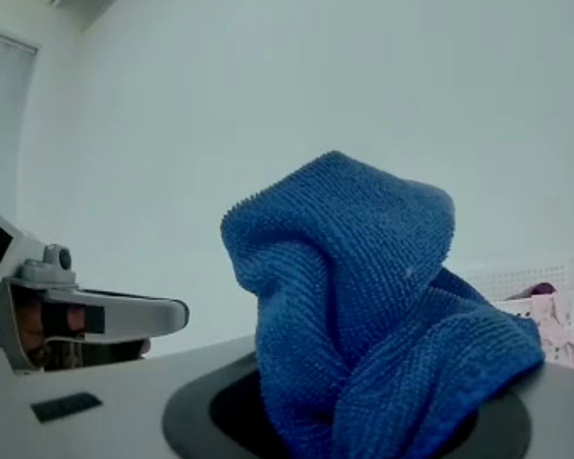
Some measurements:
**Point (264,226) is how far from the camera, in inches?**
3.1 inches from the camera.

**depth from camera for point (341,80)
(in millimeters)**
That's 637 millimeters.

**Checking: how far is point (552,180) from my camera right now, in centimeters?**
The depth is 41.0 centimeters.

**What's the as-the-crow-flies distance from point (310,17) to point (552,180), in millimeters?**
~863 millimeters

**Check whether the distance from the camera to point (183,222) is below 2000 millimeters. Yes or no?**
yes

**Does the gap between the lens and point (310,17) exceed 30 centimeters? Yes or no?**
yes

